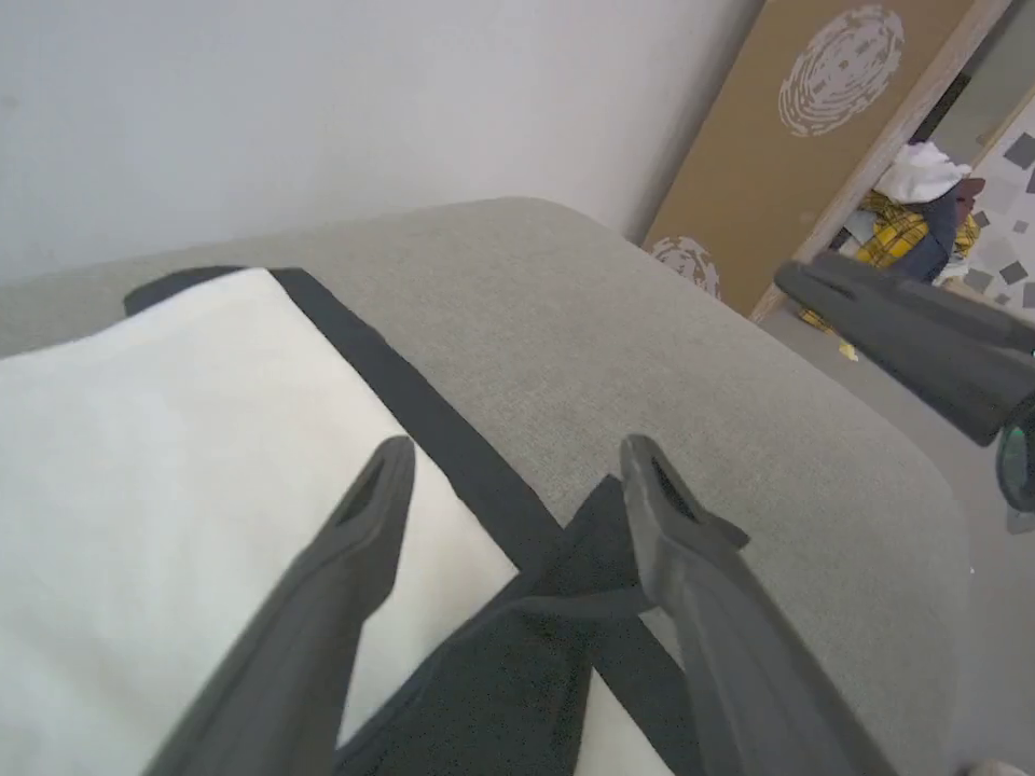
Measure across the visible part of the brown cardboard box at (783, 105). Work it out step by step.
Real size ≈ 24.4 cm
Opposite edges: (732, 69), (860, 160)
Apparent size = sqrt((860 - 732)^2 + (160 - 69)^2) = 157 px
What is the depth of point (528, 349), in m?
0.318
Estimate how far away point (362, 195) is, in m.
0.553
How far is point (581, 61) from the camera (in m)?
0.657
